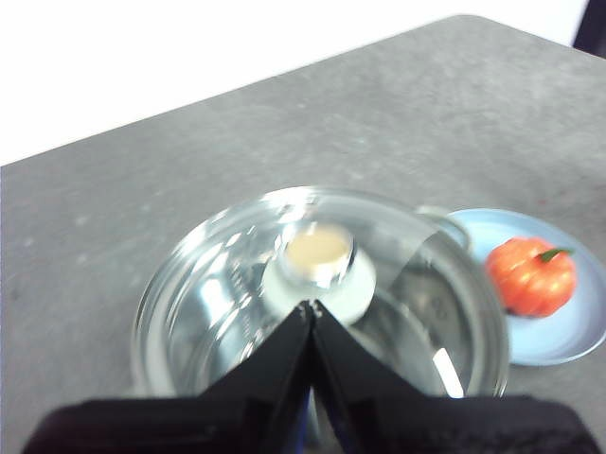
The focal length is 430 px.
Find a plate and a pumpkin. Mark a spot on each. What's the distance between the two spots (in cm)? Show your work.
Plate: pixel (568, 336), depth ~ 41.4 cm
Pumpkin: pixel (530, 277), depth ~ 40.1 cm
Gap across the image ~ 7.2 cm
Depth gap = 41.4 - 40.1 = 1.3 cm
Total distance = sqrt(gap across the image**2 + depth gap**2) = sqrt(7.2**2 + 1.3**2) = 7.3 cm
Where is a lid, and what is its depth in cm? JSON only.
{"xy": [219, 303], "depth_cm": 34.7}
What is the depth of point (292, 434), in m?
0.095
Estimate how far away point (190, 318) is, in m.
0.323
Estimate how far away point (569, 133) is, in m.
0.675
